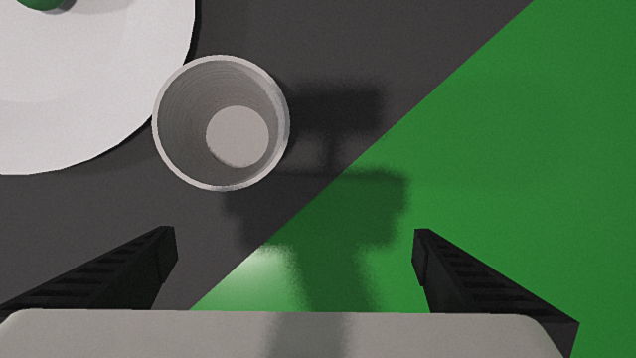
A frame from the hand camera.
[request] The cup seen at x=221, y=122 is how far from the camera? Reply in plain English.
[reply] Along the camera's viewing axis, the cup seen at x=221, y=122 is 338 mm out.
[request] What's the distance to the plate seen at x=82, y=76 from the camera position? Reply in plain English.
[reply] Along the camera's viewing axis, the plate seen at x=82, y=76 is 328 mm out.
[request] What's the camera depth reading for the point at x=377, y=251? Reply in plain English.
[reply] From where the picture was taken, the point at x=377, y=251 is about 356 mm away.
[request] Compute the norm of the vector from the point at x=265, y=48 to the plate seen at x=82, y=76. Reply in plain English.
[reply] distance from the point at x=265, y=48 to the plate seen at x=82, y=76 is roughly 144 mm
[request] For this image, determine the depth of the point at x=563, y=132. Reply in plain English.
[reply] The z-distance from the camera to the point at x=563, y=132 is 370 mm.
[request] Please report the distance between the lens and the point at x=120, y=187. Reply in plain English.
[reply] The distance from the camera to the point at x=120, y=187 is 336 mm.
